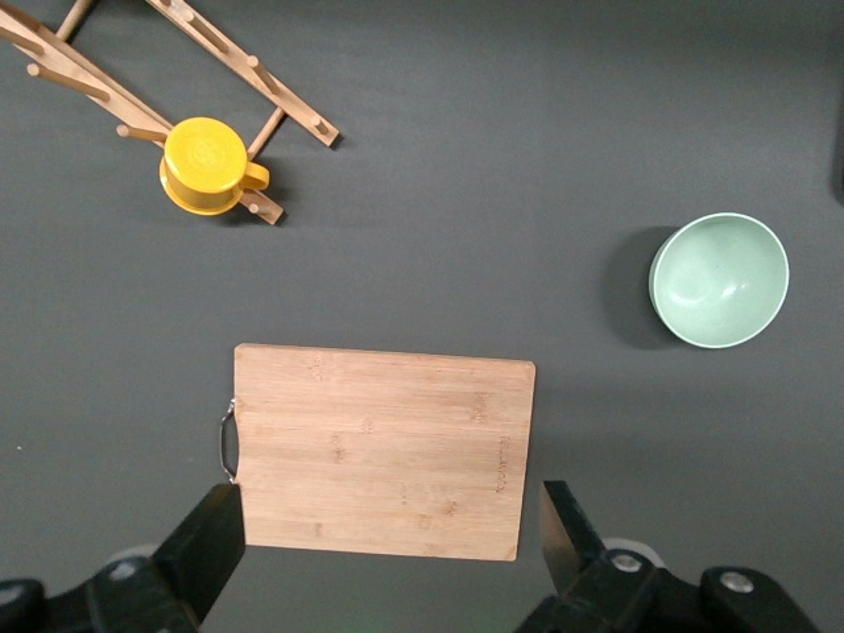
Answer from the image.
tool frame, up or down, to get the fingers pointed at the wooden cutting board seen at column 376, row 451 down
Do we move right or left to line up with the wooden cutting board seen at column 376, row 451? left
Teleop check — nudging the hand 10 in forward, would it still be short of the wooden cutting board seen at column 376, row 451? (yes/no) yes
